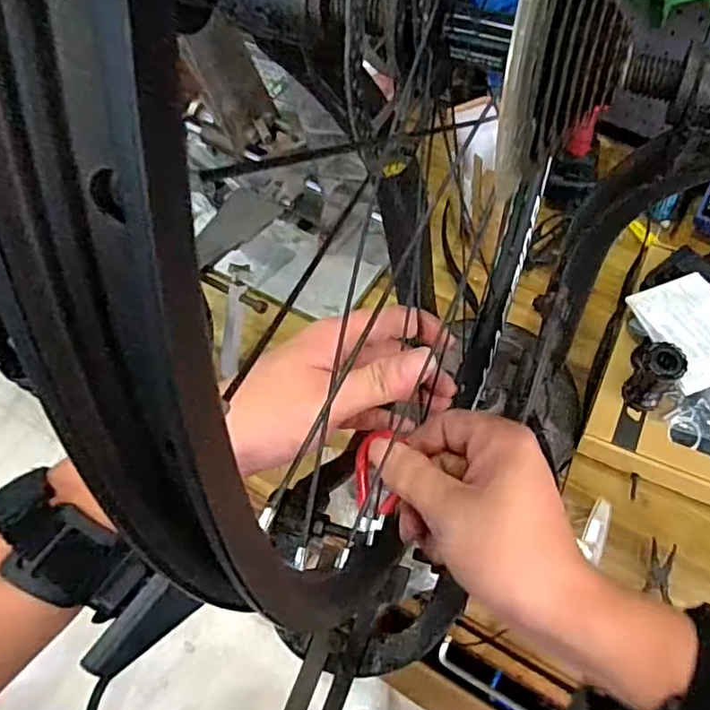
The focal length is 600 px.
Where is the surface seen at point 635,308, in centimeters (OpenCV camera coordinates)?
(35.1, -5.7, 68.2)

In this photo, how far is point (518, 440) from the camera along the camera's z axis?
0.918ft

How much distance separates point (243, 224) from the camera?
2.708 feet

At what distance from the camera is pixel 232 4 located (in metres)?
0.34

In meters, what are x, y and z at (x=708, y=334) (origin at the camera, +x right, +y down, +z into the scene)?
(0.406, -0.023, 0.608)

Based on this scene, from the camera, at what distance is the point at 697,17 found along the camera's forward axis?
0.70m

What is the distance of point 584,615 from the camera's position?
0.24 m

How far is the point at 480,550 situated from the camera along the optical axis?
0.26m

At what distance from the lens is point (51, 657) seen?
150.3cm

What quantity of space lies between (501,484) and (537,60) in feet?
0.64

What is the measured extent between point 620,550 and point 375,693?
2.930ft

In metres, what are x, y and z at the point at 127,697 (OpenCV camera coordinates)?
(-0.458, 0.738, 1.412)

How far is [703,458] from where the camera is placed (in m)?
0.61

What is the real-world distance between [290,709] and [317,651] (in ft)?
0.10

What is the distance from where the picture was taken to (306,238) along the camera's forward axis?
0.91 m
